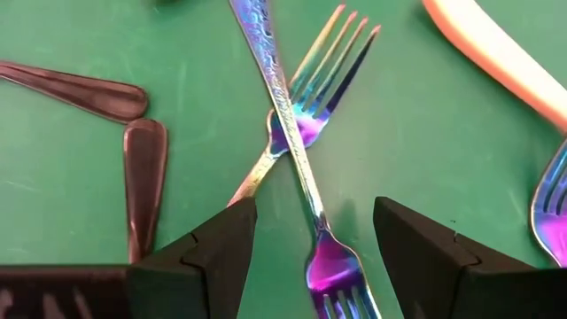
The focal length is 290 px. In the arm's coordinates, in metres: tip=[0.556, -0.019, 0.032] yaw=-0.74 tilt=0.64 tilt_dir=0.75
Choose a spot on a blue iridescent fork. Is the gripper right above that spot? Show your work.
Blue iridescent fork: pixel (547, 212)
Spot straight below the gripper: (303, 215)
Offset right in the image: about 0.120 m
Offset up in the image: about 0.003 m
Image right, in the arm's axes = (cos(yaw), sin(yaw)) = (cos(-0.74), sin(-0.74)) = (0.738, -0.674)
Image up, in the arm's axes = (-sin(yaw), cos(yaw)) = (0.674, 0.738)
Move = offset right * image right + offset up * image up = 0.120 * (0.738, -0.674) + 0.003 * (0.674, 0.738) = (0.091, -0.079) m
New position = tip + move = (0.556, -0.019) + (0.091, -0.079) = (0.647, -0.098) m
Length of the move = sqrt(0.091^2 + (-0.079)^2) = 0.121 m
Lined up (within 0.02 m)? 0.121 >= 0.02, so no
